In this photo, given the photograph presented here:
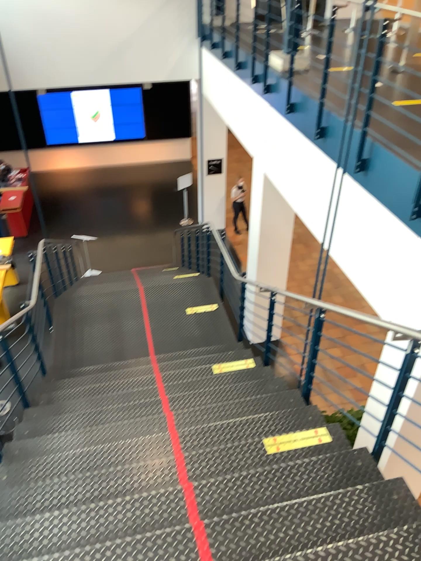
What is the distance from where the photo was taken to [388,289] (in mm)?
3945

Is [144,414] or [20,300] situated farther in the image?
[20,300]

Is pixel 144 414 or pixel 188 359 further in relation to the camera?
pixel 188 359

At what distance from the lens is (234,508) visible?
2186mm

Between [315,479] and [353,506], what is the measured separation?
27cm

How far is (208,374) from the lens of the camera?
4.24m

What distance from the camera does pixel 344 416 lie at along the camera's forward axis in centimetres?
287

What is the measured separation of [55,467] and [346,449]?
5.72 ft

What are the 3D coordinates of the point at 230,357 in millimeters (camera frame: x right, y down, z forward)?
(212, 851, 4773)

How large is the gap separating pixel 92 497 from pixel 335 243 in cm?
338

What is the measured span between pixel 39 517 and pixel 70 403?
157 cm

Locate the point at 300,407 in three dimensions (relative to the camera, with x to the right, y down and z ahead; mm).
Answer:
(645, 947, 3301)

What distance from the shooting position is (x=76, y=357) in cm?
496

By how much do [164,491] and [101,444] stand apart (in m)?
0.81

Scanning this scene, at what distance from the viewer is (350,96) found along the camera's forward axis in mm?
2484

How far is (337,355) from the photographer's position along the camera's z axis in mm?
2982

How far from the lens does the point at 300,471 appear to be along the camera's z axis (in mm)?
2465

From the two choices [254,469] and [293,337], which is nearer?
[254,469]

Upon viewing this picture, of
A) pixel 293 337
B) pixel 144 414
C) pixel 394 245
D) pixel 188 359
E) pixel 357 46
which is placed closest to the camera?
pixel 357 46

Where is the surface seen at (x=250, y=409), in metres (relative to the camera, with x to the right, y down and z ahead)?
(0.29, 0.98, 3.37)

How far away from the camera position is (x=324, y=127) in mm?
4664

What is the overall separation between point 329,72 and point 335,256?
178cm

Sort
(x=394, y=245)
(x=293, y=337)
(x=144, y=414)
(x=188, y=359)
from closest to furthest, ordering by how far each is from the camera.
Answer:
(x=144, y=414)
(x=394, y=245)
(x=293, y=337)
(x=188, y=359)
